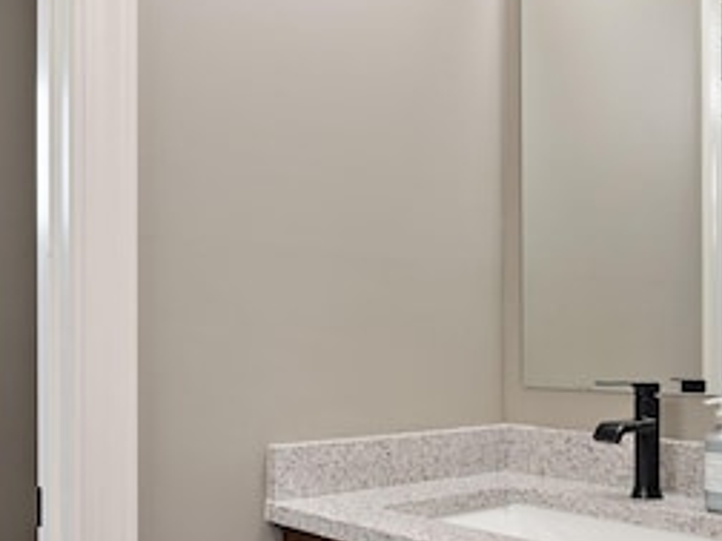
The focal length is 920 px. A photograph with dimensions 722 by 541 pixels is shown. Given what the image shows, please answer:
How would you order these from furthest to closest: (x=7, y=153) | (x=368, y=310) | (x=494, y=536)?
(x=7, y=153), (x=368, y=310), (x=494, y=536)

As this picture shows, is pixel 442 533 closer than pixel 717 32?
Yes

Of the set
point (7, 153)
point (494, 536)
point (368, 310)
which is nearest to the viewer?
point (494, 536)

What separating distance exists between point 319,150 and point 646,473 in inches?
29.2

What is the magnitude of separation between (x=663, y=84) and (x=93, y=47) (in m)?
0.96

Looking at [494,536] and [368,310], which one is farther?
[368,310]

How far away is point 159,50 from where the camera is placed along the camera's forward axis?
134cm

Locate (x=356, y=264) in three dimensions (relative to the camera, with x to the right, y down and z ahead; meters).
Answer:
(-0.01, -0.01, 1.55)

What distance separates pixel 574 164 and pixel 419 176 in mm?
291

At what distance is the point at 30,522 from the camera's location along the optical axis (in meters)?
2.76

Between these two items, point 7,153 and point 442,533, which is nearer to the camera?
point 442,533

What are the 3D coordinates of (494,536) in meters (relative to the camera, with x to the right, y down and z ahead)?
(0.17, 0.35, 1.18)

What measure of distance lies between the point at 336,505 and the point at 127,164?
0.59 meters

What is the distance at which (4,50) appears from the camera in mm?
2825

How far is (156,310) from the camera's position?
1.30m

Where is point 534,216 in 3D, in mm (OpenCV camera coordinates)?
(323, -98, 1750)

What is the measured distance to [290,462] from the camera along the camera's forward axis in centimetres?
141

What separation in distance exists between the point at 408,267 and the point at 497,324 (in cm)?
26

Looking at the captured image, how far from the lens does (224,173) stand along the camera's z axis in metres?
1.39

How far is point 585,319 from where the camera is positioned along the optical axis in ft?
5.49

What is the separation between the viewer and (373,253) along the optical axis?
61.9 inches

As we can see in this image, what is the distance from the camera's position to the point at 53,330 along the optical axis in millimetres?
1225

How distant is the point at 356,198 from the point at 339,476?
0.46 metres
